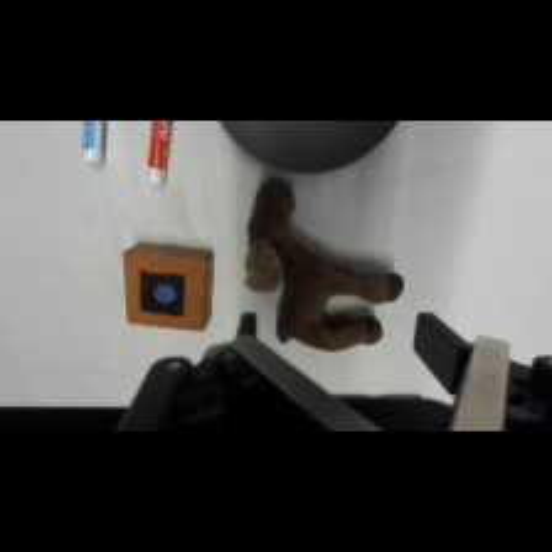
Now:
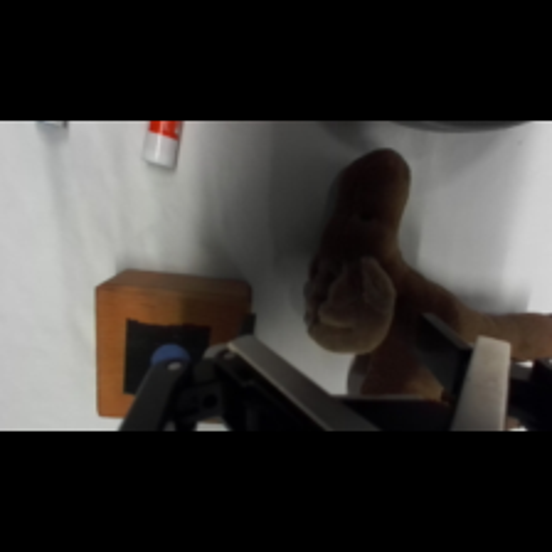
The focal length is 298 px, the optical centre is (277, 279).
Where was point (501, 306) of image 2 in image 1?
[373, 268]
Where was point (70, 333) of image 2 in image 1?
[110, 278]
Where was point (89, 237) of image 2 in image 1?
[119, 223]
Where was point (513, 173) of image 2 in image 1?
[375, 184]
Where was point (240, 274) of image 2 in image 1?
[206, 246]
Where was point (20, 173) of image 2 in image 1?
[81, 187]
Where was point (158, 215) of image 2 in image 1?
[157, 211]
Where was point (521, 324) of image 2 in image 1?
[362, 278]
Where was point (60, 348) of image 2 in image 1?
[105, 287]
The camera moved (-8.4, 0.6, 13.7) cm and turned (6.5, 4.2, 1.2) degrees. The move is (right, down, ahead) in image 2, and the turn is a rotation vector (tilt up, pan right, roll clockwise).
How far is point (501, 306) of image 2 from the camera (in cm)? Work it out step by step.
Match in image 1: (373, 268)
Lens distortion: small
Corrected for the turn = (373, 268) rotated by (-6.5, -4.2, -1.2) degrees = (350, 300)
Parallax in x = 350 - 501 = -151 px
Pixels from centre = 350 - 277 = 73 px
Depth = (focal length × move right - pixels from centre × move ahead) / parallax = (298 × (-8.4) - 73 × 13.7) / (-151) = (-2503.2 - 1000.1) / (-151) = -3503.3 / (-151) = 23.2 cm
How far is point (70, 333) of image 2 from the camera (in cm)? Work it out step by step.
Match in image 1: (110, 278)
Lens distortion: small
Corrected for the turn = (110, 278) rotated by (-6.5, -4.2, -1.2) degrees = (79, 317)
Parallax in y = 317 - 333 = -16 px
Pixels from centre = 317 - 279 = 38 px
Depth = (focal length × move down - pixels from centre × move ahead) / parallax = (298 × 0.6 - 38 × 13.7) / (-16) = (178.8 - 520.6) / (-16) = -341.8 / (-16) = 21.4 cm
